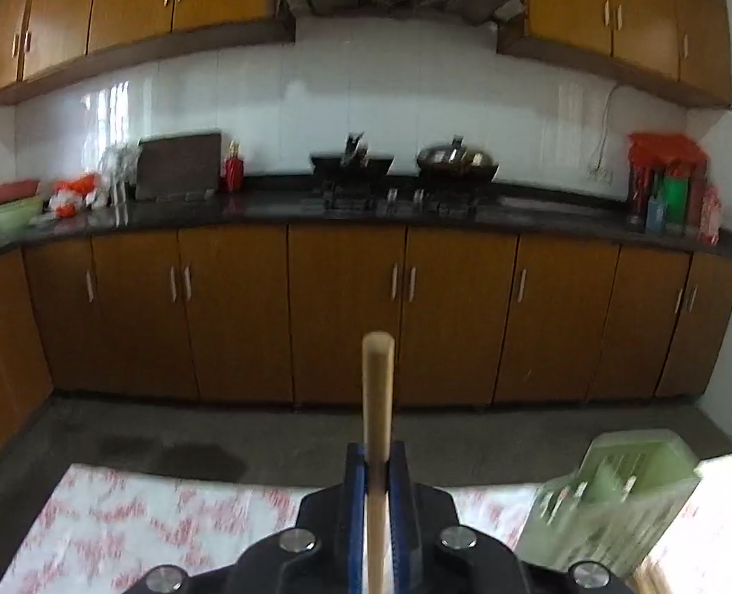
### what is distance of the spot at (453, 452) to the camera
Reply in plain English.
The z-distance from the camera to the spot at (453, 452) is 4.6 ft.

### Could you figure out which of the spot at (78, 579) and the spot at (186, 124) is farther away? Reply in plain English.
For the spot at (78, 579) versus the spot at (186, 124), the deeper object is the spot at (186, 124).

### Using depth, how far is the spot at (668, 176) from the spot at (696, 127)? Reply in plain English.
The segment joining the spot at (668, 176) and the spot at (696, 127) has a length of 1.5 ft.

### what is distance of the spot at (668, 176) to the camera
Reply in plain English.
As far as I can tell, the spot at (668, 176) is 5.3 ft from the camera.

### which one closer to camera, the spot at (40, 455) or the spot at (629, 396)? Reply in plain English.
Between the spot at (40, 455) and the spot at (629, 396), the lens is nearest to the spot at (40, 455).

### what depth is the spot at (696, 127) at
Reply in plain English.
The spot at (696, 127) appears at a camera distance of 5.4 ft.

